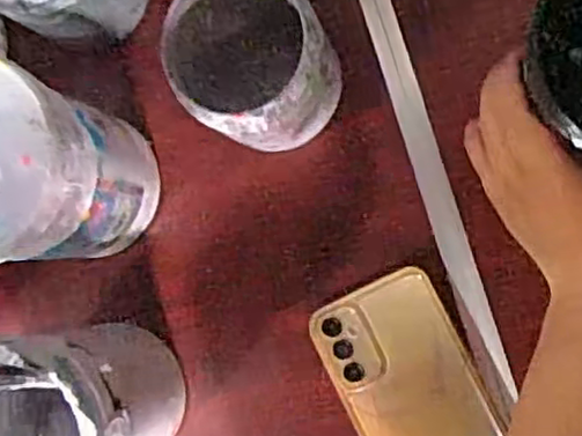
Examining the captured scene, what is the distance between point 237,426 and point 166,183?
157 mm

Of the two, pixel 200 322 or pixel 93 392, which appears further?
pixel 200 322

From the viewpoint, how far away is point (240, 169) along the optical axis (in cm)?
49.5

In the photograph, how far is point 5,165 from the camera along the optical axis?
35.5 centimetres

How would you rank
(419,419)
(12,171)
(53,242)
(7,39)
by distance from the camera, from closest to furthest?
1. (12,171)
2. (53,242)
3. (419,419)
4. (7,39)

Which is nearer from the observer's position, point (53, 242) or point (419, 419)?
point (53, 242)

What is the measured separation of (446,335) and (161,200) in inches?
7.59

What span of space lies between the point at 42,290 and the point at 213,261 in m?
0.14

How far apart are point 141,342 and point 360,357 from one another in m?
0.13

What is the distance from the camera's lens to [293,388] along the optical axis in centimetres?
48.6

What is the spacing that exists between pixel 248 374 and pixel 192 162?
5.37 inches

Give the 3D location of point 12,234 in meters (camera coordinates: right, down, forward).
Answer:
(-0.121, 0.007, 0.348)

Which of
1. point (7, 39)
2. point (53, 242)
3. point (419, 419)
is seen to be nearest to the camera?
point (53, 242)

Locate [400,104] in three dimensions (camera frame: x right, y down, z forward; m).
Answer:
(0.066, -0.067, 0.472)

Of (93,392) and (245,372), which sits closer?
(93,392)

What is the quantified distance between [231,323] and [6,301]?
15.6 centimetres

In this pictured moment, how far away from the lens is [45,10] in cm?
43.8

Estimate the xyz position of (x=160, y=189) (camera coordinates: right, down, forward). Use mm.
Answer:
(-81, -17, 496)

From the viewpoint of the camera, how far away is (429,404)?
452 mm

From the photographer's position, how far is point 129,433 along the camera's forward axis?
39.6 cm

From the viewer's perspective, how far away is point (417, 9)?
471 mm

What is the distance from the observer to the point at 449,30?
0.47 m

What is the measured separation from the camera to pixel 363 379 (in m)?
0.46
